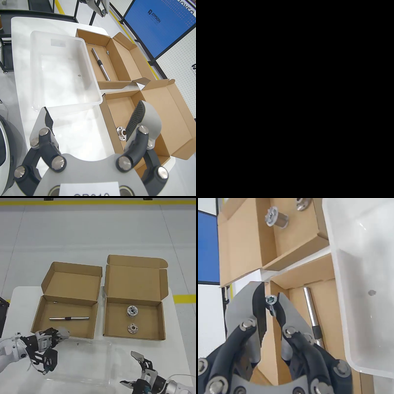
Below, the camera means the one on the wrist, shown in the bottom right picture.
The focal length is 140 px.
whats closer to the camera point 200,389 or point 326,248
Answer in a sentence.

Point 200,389 is nearer the lens.

whats closer to the camera the small bolt located at 271,301 or point 330,369
Answer in a sentence.

Point 330,369 is nearer the lens.

whats closer to the camera point 308,384 or point 345,235
Answer in a sentence.

Point 308,384 is nearer the lens.

What's the range from the camera to point 289,335? No need to be exact. Answer in a sentence.

Its depth is about 9 cm.

how far away is point 228,348 from the camera in this shot
No need to be exact. Tell me briefly.

Roughly 7 cm from the viewpoint.

